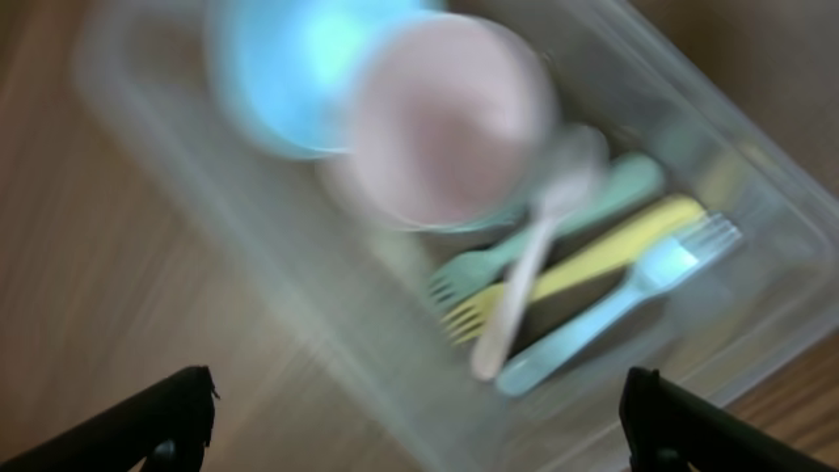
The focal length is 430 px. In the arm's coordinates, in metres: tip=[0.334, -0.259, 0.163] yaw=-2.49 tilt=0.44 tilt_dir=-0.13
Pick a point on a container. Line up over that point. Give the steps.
Container: at (338, 270)
Spot straight below the gripper: (507, 255)
Error right in the image ≈ -0.114 m
Error up in the image ≈ -0.020 m
Image right, in the arm's axes = (cos(yaw), sin(yaw)) = (cos(-2.49), sin(-2.49)) = (-0.795, -0.606)
Image up, in the arm's axes = (-sin(yaw), cos(yaw)) = (0.606, -0.795)
Move = error right × image right + error up × image up = -0.114 × (-0.795, -0.606) + (-0.020) × (0.606, -0.795) = (0.079, 0.085) m
Goal = tip + move = (0.334, -0.259) + (0.079, 0.085) = (0.413, -0.174) m
Distance to move = √(0.079² + 0.085²) = 0.116 m
Lined up already (within 0.02 m)? 0.116 ≥ 0.02, so no
